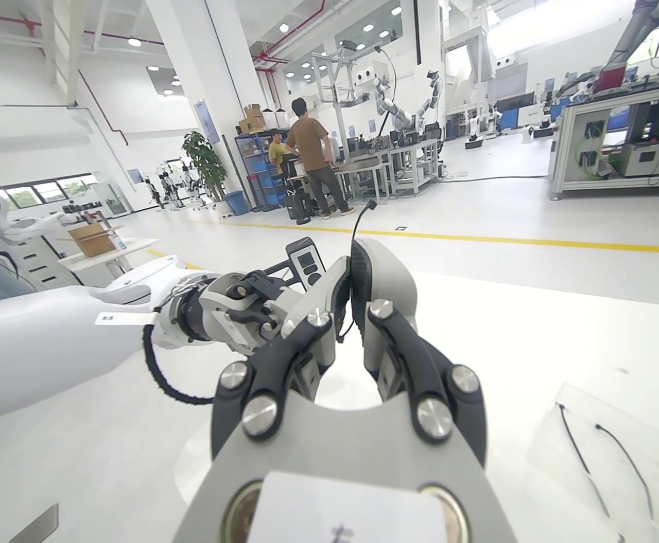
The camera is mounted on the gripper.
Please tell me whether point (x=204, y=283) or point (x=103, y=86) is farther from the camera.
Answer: point (x=103, y=86)
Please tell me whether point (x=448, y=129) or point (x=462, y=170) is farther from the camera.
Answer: point (x=448, y=129)
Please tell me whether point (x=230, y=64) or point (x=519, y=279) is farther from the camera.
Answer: point (x=230, y=64)
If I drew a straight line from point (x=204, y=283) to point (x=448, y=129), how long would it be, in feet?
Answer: 22.8
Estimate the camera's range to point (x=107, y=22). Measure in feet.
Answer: 14.1
